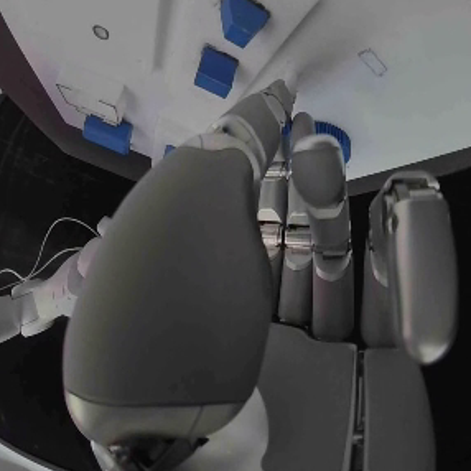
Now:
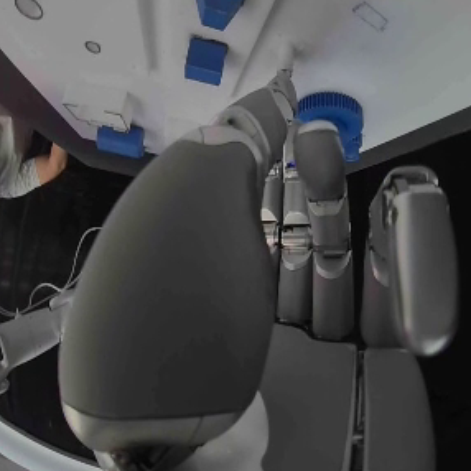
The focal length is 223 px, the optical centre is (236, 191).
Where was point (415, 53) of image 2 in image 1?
[407, 101]
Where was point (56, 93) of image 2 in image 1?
[50, 71]
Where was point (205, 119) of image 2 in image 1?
[200, 125]
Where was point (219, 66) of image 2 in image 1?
[229, 80]
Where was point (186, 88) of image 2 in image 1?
[190, 93]
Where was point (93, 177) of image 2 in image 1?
[67, 165]
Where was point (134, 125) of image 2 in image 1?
[124, 121]
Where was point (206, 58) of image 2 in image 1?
[217, 70]
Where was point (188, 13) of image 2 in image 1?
[208, 23]
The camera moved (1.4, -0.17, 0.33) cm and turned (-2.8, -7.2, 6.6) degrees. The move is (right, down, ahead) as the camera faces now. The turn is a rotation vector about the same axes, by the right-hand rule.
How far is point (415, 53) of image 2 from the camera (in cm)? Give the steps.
Same point in image 1: (407, 101)
Lens distortion: too large to triangulate
Estimated depth ≈ 9.5 cm
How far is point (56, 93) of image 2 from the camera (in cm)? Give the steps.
Same point in image 1: (50, 71)
Lens distortion: too large to triangulate
Estimated depth ≈ 20.0 cm
